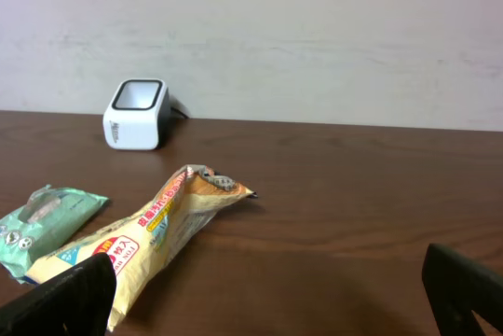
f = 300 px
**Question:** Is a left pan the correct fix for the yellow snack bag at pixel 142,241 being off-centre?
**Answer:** yes

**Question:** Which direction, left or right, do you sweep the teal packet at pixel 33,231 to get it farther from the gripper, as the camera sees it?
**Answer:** left

